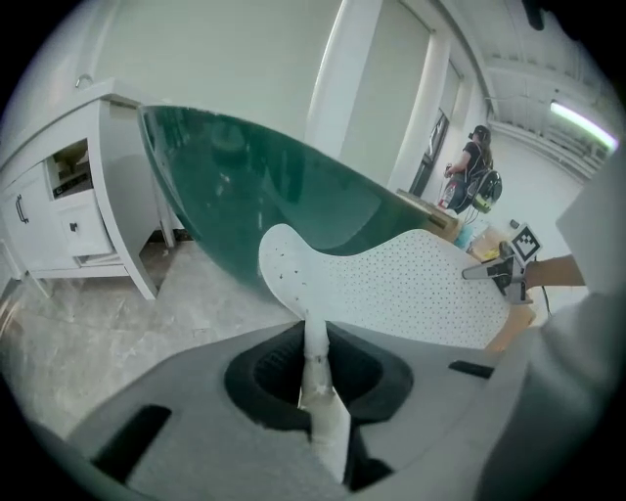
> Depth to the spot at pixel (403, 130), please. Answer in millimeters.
Approx. 1090 millimeters
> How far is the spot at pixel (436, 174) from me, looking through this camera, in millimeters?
Approx. 1612 millimeters
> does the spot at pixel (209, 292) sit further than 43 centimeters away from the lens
Yes
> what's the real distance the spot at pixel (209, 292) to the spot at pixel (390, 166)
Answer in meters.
Approx. 1.812 meters
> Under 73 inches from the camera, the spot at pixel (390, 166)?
Yes
